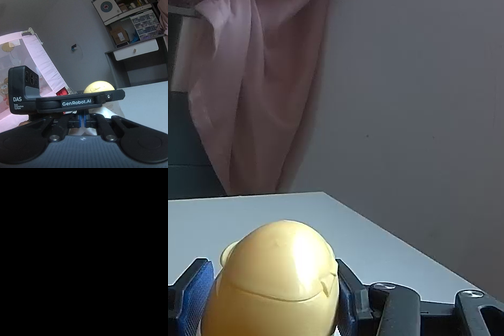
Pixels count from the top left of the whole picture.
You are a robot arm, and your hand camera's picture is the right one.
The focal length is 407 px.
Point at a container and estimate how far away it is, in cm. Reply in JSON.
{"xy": [276, 295], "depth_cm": 10.8}
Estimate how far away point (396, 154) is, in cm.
95.3
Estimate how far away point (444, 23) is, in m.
0.81
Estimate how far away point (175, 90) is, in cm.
106.2
